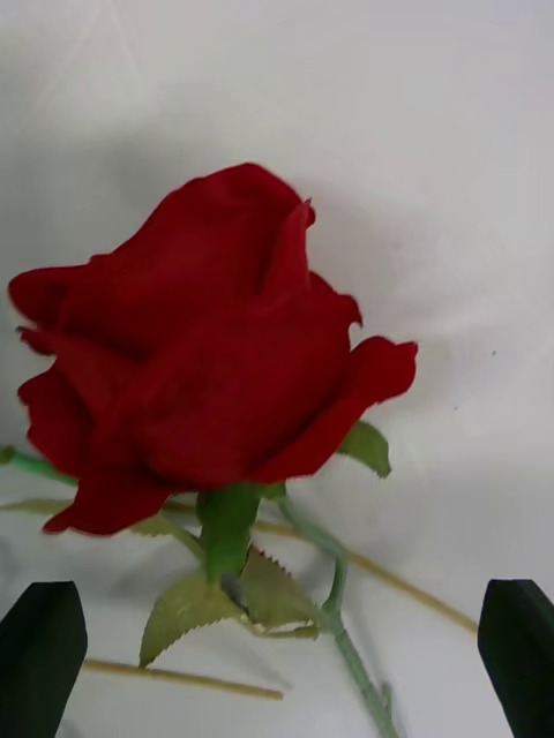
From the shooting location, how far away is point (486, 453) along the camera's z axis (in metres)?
0.143

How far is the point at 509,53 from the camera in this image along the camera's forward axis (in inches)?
4.26

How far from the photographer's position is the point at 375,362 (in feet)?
0.428

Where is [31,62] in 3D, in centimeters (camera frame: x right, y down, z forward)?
(-6.4, -8.3, 12.0)

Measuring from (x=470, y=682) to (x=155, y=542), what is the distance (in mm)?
134

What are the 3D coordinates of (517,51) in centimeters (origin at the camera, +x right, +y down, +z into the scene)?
(5.9, -7.7, 10.8)

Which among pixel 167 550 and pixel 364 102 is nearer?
pixel 364 102

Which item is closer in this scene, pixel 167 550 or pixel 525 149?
pixel 525 149

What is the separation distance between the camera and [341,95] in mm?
115

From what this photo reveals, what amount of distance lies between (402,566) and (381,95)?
0.488 ft

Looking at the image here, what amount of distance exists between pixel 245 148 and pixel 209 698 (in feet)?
0.707

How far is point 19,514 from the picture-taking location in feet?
0.565

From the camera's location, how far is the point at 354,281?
0.130 meters

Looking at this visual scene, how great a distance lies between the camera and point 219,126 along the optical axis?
12.1 cm

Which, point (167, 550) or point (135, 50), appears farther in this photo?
point (167, 550)

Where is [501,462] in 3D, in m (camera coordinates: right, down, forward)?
(0.073, 0.029, 0.143)

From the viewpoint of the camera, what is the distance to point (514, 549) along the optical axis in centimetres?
15.3

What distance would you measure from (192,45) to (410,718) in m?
0.250

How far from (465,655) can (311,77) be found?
202 millimetres

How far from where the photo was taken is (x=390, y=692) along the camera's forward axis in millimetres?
181

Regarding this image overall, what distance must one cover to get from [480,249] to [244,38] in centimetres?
8.2
